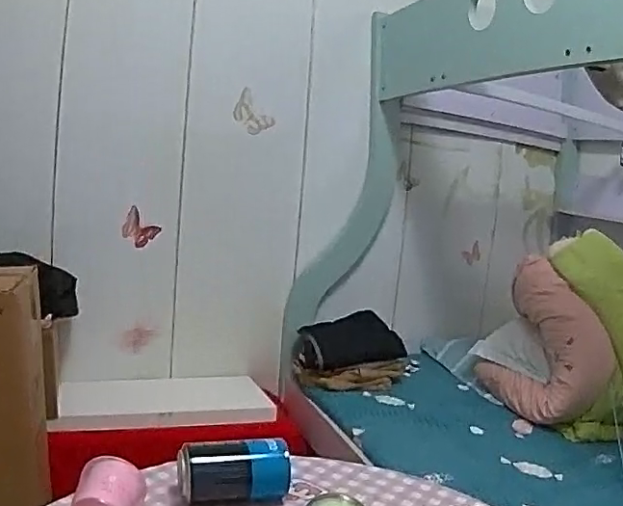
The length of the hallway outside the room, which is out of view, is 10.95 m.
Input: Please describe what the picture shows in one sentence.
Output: The picture shows a room with a pale green bunk bed holding bedding and folded fabric, white panelled walls with butterfly decorations, and a checked tabletop in the foreground with a can and a pink cup-like object on it.
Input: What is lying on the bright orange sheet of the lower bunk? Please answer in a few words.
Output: The sheet is teal; bedding and folded fabric.
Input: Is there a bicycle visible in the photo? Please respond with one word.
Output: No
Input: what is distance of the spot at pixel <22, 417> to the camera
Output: 1.05 meters
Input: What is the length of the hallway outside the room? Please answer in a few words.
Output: 10.95 m
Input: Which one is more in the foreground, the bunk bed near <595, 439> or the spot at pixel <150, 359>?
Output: the bunk bed near <595, 439>
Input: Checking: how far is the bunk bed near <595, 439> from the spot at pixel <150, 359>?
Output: 1.41 meters
